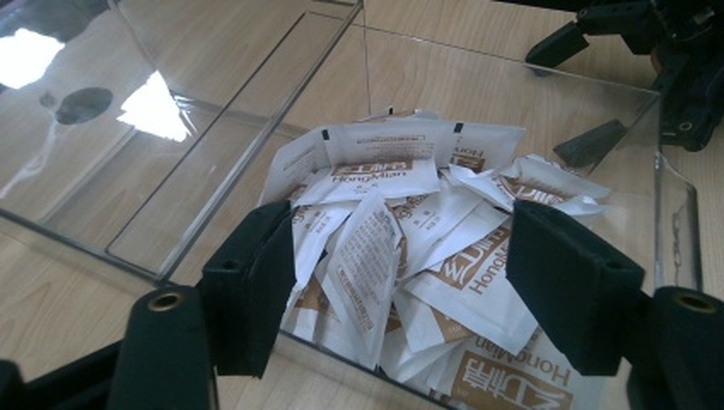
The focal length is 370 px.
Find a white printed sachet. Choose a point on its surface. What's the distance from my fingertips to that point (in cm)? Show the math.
Where the fingertips would meet: at (393, 229), depth ≈ 11.4 cm
White printed sachet: at (468, 291), depth ≈ 14.8 cm
Forward = object depth - fingertip depth = 14.8 - 11.4 = 3.4 cm
Right of the fingertips ≈ 3.3 cm
Down from the fingertips ≈ 2.7 cm
Distance = √(forward² + right² + down²) = √(3.4² + 3.3² + 2.7²) = 5.5 cm
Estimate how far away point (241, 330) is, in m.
0.071
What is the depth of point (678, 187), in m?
0.133
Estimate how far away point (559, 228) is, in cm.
8.2
